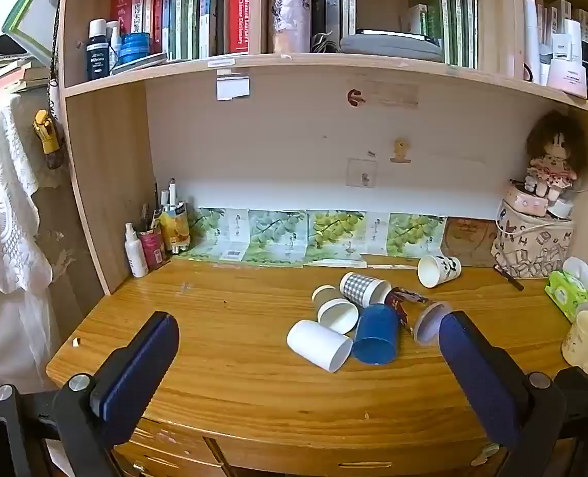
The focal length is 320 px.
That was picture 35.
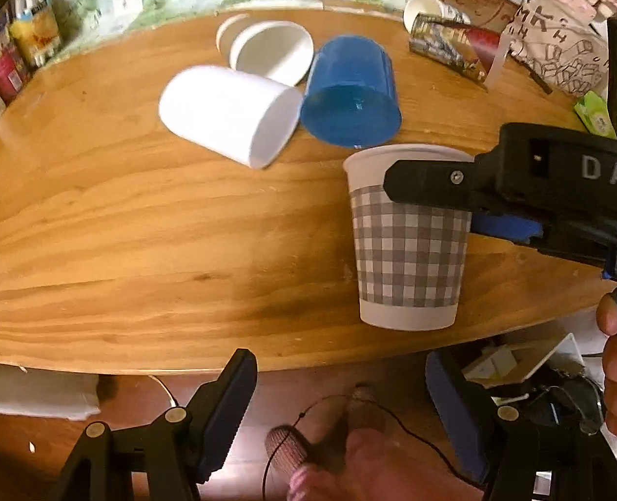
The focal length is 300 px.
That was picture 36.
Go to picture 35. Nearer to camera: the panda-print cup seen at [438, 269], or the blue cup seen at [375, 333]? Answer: The blue cup.
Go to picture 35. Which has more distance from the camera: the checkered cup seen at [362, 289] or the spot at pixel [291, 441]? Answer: The checkered cup seen at [362, 289].
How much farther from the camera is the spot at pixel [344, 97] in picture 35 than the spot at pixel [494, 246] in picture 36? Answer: 43.3 centimetres.
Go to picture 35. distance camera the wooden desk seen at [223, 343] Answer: 50.5 centimetres.
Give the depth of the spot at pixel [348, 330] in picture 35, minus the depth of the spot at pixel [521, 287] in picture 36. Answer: 33.0 centimetres.
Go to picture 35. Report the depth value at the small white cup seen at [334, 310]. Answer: 50.7 centimetres.
